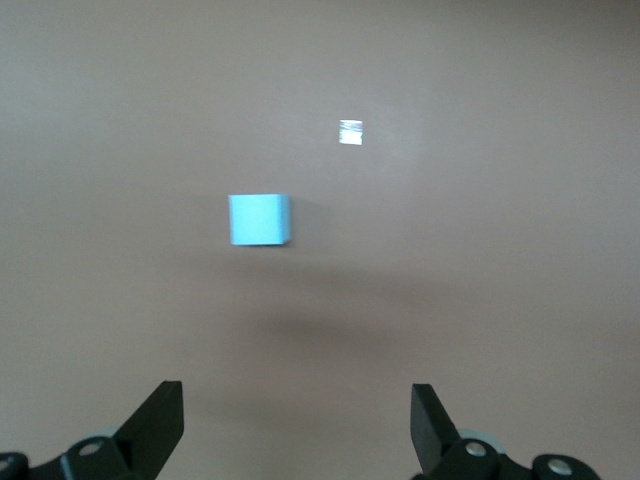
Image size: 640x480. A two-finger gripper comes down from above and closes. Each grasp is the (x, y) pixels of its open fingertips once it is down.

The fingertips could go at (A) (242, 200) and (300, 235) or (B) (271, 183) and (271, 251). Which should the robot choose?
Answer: B

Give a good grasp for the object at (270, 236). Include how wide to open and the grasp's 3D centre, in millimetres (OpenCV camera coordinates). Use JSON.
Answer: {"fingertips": [[230, 217], [294, 217]], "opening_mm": 83, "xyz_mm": [-78, -34, 494]}

